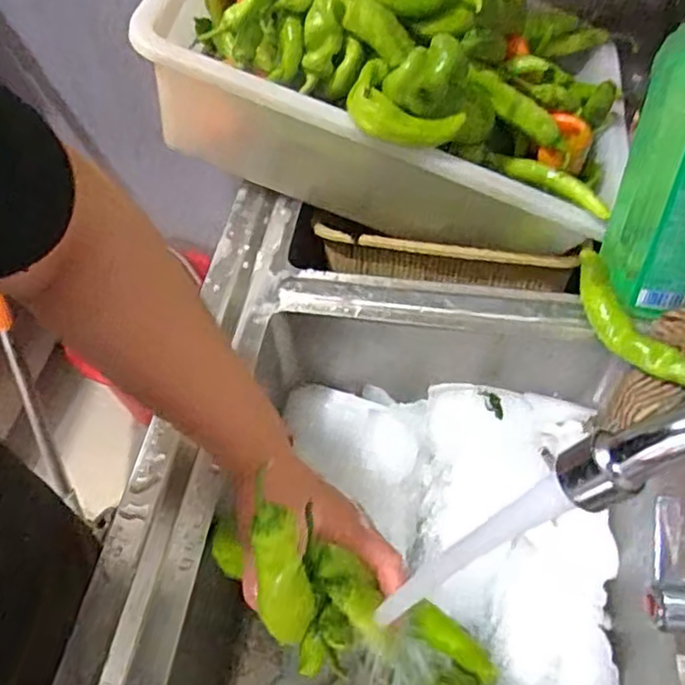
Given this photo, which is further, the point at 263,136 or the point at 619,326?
the point at 263,136

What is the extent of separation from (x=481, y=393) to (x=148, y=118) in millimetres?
832

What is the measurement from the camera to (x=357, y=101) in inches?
21.11

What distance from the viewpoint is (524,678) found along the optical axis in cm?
54.8

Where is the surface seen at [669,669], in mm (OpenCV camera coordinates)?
(237, 235, 512)

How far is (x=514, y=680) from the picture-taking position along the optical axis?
0.550 m

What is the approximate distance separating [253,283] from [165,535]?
237 mm

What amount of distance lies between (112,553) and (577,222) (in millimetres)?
460

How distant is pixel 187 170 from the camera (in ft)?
3.962

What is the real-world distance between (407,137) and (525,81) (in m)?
0.150

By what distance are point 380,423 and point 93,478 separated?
78.7cm

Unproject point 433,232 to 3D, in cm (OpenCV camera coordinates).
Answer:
(9.0, -11.2, 65.2)

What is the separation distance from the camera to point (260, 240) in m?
0.642

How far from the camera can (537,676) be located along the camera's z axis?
547 millimetres

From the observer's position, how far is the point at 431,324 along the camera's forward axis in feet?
1.880

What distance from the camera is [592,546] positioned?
22.56 inches

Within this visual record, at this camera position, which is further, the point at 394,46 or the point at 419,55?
the point at 394,46

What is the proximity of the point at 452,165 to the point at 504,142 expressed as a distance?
0.262 ft

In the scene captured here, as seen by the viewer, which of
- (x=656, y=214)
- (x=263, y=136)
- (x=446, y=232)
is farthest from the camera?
(x=446, y=232)

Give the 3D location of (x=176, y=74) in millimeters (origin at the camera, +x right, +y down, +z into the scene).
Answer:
(-142, -230, 540)

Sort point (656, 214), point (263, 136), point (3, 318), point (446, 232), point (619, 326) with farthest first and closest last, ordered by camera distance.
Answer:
point (3, 318) → point (446, 232) → point (263, 136) → point (619, 326) → point (656, 214)

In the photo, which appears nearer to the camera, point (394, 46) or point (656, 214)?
point (656, 214)

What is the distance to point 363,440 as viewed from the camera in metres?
0.619
